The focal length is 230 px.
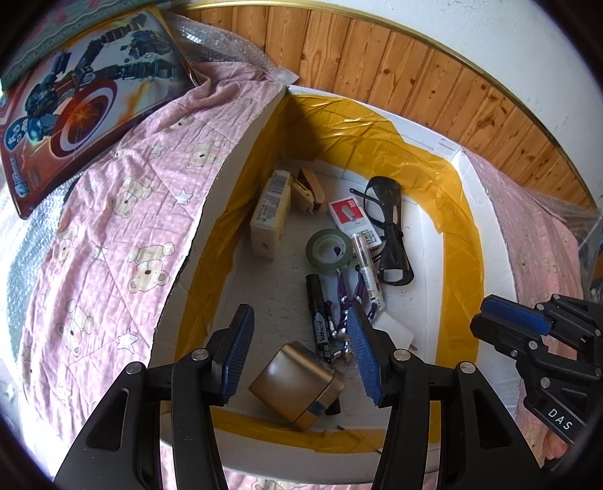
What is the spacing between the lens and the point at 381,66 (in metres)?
0.381

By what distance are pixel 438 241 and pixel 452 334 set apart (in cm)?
11.9

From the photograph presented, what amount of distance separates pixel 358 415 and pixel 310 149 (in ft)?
0.991

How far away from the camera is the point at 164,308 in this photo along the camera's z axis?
0.089 meters

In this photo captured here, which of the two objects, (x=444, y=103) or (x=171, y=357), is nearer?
(x=171, y=357)

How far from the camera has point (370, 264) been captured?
21.7 centimetres

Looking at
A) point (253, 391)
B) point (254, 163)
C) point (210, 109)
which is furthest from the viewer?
point (210, 109)

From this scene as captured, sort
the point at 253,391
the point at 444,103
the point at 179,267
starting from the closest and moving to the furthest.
1. the point at 179,267
2. the point at 253,391
3. the point at 444,103

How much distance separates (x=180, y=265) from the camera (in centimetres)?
9.8

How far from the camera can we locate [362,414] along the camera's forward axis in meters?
0.171

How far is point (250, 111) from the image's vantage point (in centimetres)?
36.2

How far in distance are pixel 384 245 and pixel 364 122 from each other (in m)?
0.141

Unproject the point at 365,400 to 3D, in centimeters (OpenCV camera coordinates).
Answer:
(6.3, 14.1, 17.9)

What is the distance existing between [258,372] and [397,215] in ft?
0.763

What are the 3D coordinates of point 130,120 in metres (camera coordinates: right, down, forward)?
(-0.297, -0.229, 0.284)

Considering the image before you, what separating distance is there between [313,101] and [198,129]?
0.216m

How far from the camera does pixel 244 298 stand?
0.693ft

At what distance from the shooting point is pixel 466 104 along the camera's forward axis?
373 mm

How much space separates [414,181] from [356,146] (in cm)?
9.5

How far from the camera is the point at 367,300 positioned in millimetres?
213

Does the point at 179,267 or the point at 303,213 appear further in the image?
the point at 303,213

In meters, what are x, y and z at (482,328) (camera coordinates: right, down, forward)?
(0.115, 0.049, 0.106)

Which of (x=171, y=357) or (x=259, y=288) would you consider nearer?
(x=171, y=357)
